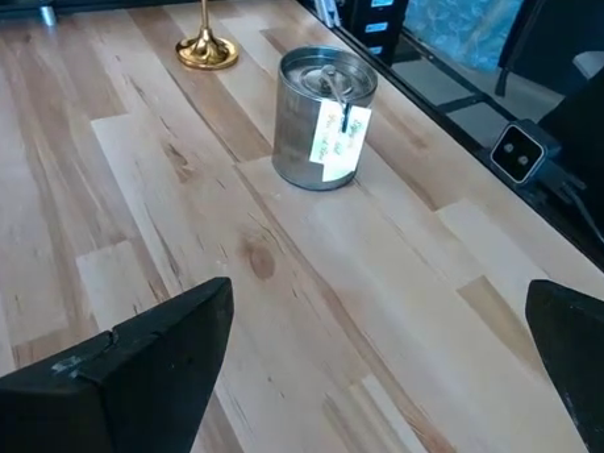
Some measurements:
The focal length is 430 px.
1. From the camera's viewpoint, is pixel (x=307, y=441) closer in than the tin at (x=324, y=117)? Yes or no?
yes
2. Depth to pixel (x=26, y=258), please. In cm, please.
approx. 30.4cm
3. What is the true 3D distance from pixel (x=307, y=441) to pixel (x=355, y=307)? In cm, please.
approx. 9.5cm
